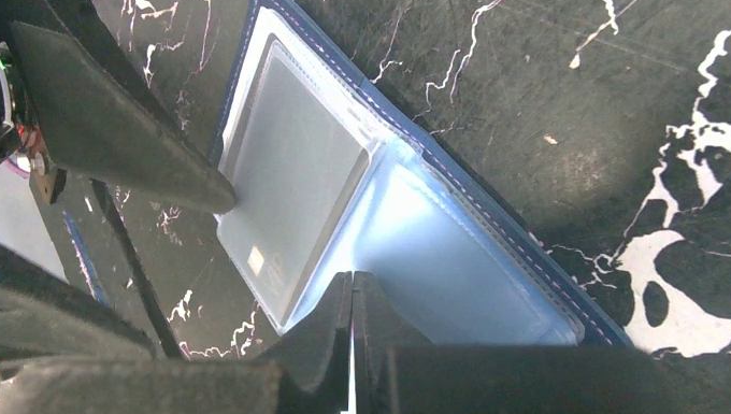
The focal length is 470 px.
**Question:** Tell me the distance between the camera and pixel (199, 302). A rough figure will do.
**Answer:** Approximately 24 centimeters

**Question:** distance from camera to the dark grey credit card seen at (301, 173)? A rough figure will do.
**Answer:** Approximately 16 centimeters

**Question:** Is the camera more than 20 centimeters away from pixel (169, 341)? Answer yes or no.
**Answer:** Yes

**Question:** How far does the camera sit from pixel (578, 84)? A rough figure will do.
**Answer:** Approximately 10 centimeters

**Question:** what depth is pixel (711, 288) at
A rough figure will do.
**Answer:** Approximately 9 centimeters

